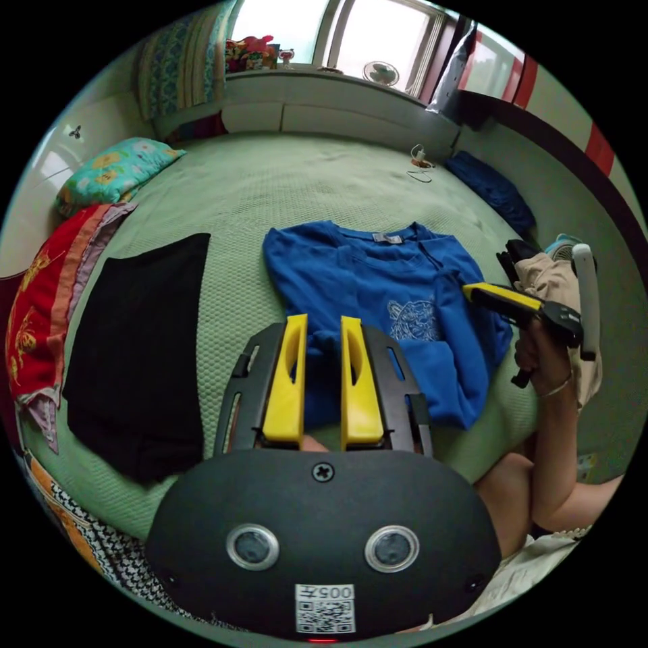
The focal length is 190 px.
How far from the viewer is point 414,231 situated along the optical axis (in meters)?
0.40

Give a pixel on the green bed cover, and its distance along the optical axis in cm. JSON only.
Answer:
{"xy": [282, 181], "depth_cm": 43.0}

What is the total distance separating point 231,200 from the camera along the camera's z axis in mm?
365

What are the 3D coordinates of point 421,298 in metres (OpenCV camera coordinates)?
(0.171, -0.055, 0.317)

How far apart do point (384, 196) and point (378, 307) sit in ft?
1.40

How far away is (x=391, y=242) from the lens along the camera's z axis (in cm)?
36.4

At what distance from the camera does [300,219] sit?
13.89 inches

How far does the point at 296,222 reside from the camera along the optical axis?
346mm

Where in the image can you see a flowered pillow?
[115, 171]

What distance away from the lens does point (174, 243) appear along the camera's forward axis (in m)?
0.27

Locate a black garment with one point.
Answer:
[135,357]

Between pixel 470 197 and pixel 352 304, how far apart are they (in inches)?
48.30

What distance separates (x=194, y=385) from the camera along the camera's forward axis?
0.20m

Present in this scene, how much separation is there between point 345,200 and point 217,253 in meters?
0.34

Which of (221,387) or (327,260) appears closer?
(221,387)

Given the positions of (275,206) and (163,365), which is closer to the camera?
(163,365)

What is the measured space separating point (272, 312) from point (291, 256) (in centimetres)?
10.1

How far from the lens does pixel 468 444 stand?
0.716 ft

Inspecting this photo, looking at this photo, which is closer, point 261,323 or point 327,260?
point 261,323

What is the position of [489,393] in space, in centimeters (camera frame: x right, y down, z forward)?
(29.2, 11.6, 25.3)

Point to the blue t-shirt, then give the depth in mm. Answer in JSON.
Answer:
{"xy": [378, 298], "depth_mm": 295}
